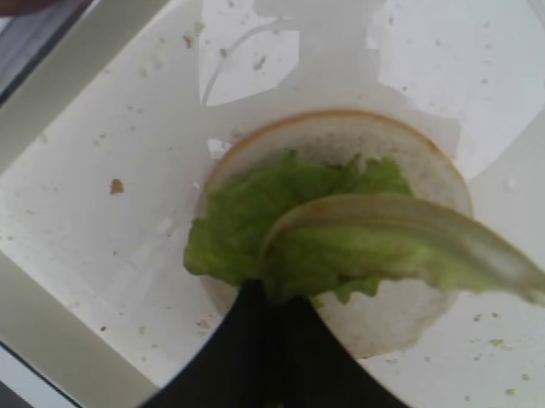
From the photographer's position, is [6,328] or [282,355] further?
[6,328]

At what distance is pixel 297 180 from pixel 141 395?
0.465 ft

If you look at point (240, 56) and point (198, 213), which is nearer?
point (240, 56)

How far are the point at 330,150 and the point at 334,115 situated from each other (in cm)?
1.1

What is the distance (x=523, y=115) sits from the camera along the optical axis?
0.14 meters

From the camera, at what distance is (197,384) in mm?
72

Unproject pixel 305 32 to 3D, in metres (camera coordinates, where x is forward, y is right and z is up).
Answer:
(0.136, 0.010, 0.053)

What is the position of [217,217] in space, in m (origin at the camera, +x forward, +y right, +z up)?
(0.120, -0.015, -0.004)

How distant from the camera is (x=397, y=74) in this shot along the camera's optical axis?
0.455 ft

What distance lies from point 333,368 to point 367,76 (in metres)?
0.10

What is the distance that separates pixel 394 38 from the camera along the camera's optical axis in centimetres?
13.4

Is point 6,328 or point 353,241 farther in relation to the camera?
point 6,328

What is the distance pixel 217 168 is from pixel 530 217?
110mm

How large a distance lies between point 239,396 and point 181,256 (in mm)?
113

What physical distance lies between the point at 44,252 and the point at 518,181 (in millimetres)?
182

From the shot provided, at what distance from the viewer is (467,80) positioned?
137 millimetres

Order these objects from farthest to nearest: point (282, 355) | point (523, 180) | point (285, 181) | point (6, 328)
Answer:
point (6, 328)
point (523, 180)
point (285, 181)
point (282, 355)

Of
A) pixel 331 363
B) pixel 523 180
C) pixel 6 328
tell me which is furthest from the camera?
pixel 6 328

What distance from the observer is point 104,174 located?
165mm

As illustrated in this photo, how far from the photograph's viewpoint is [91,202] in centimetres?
17.1

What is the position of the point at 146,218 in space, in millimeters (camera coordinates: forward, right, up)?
(171, -49, -6)

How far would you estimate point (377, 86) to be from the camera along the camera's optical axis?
0.461 ft

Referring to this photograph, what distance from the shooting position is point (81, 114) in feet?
0.51
